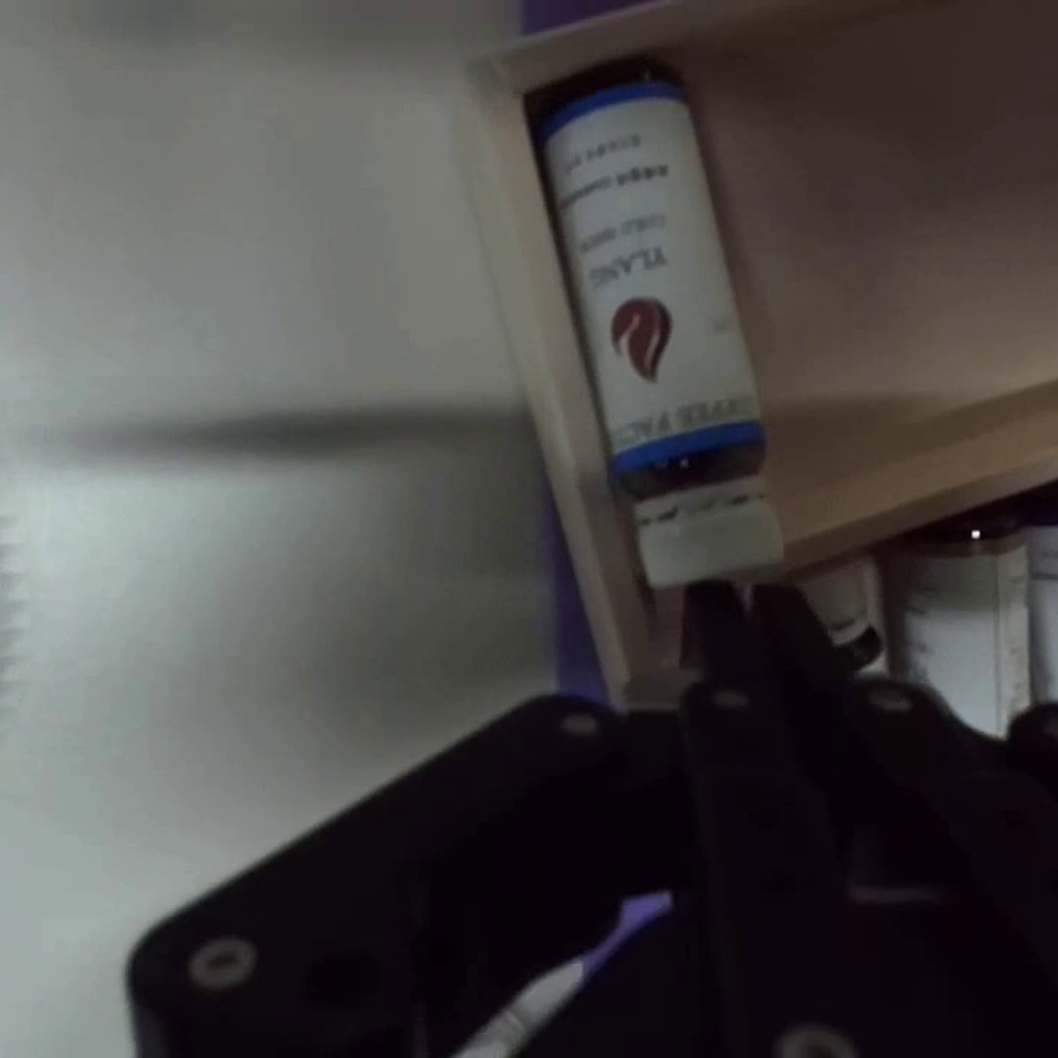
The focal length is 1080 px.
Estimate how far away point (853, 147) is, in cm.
19.5
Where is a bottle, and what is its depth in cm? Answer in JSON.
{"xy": [629, 196], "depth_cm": 16.5}
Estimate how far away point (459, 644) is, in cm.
20.5
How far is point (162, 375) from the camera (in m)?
0.183
